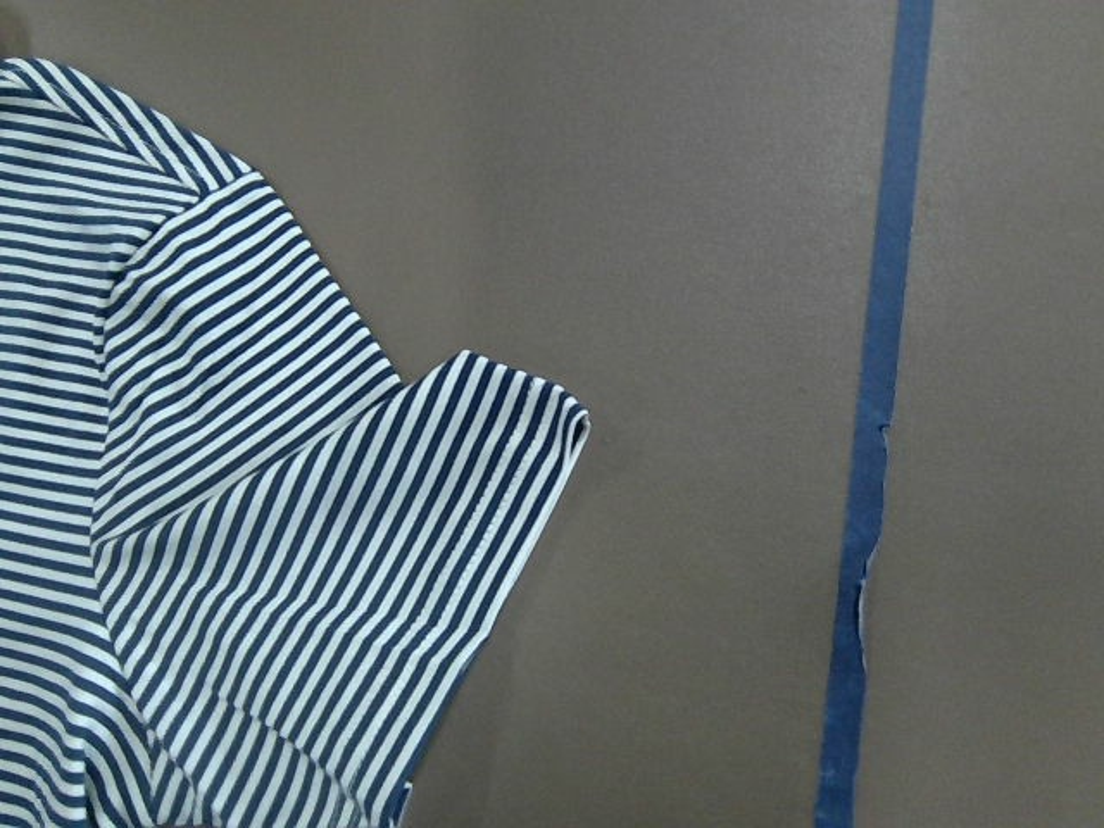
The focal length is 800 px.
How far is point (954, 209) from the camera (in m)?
0.237
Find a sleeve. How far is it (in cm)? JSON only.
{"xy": [316, 526], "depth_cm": 24.6}
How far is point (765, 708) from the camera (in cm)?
22.3
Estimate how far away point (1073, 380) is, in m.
0.224
